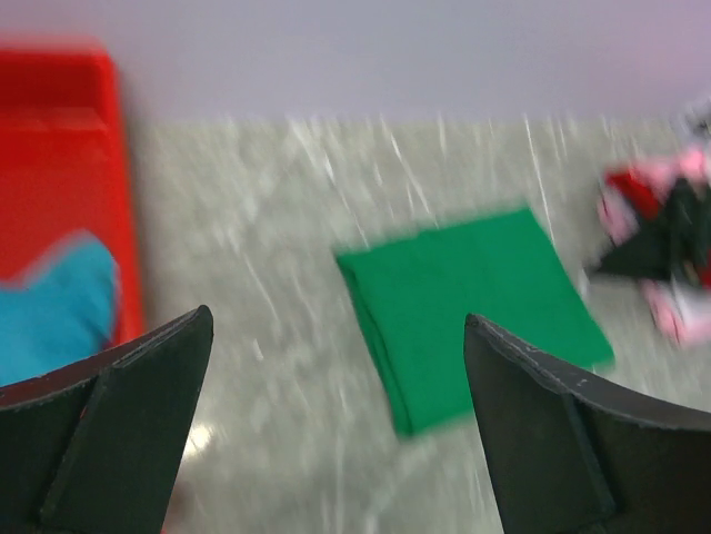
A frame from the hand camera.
Prompt: Robot, how far forward along the gripper's axis is the red tray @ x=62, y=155 from your fingertips in centimeters?
Response: 27.6

Prompt: Tell me how far into the scene the green cloth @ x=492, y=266 sits, measured from the camera. Give it in centimeters.
Response: 51.5

Prompt: Tell me which way, left or right, the TCP should go for the red tray.
Response: left

Prompt: Whether the green cloth is to the gripper's right.
Response: yes

